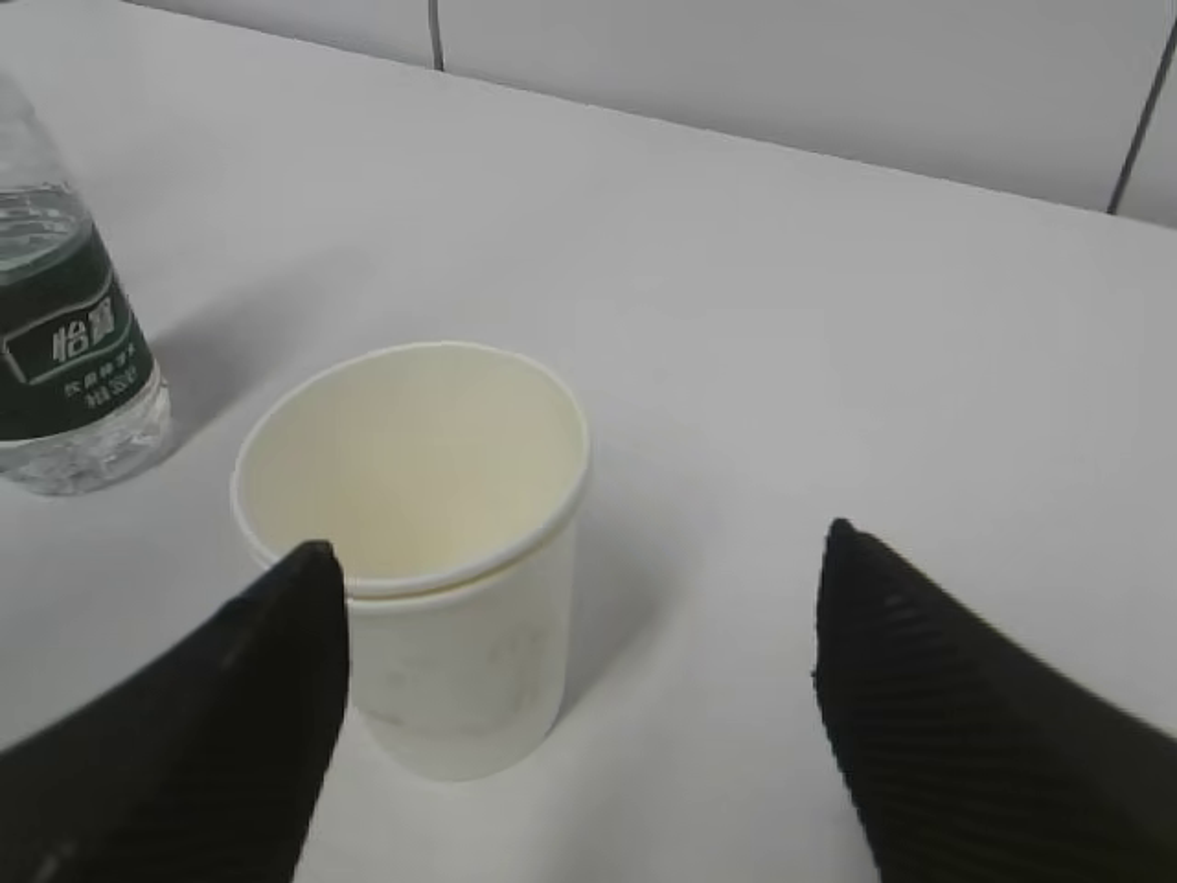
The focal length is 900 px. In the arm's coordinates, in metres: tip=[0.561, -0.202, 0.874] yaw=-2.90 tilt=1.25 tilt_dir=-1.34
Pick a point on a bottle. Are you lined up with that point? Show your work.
Bottle: at (65, 348)
Going straight down, the gripper lands: below the picture
Error right in the picture ≈ -0.149 m
Error up in the picture ≈ 0.142 m
Picture right, in the arm's axes = (cos(yaw), sin(yaw)) = (cos(-2.90), sin(-2.90)) = (-0.971, -0.239)
Picture up, in the arm's axes = (-sin(yaw), cos(yaw)) = (0.239, -0.971)
Move = error right · picture right + error up · picture up = -0.149 · (-0.971, -0.239) + 0.142 · (0.239, -0.971) = (0.179, -0.102) m
Target = tip + move = (0.561, -0.202) + (0.179, -0.102) = (0.740, -0.304) m
Length of the move = √(0.179² + (-0.102)²) = 0.206 m
Lined up (within 0.02 m)? 0.206 ≥ 0.02, so no
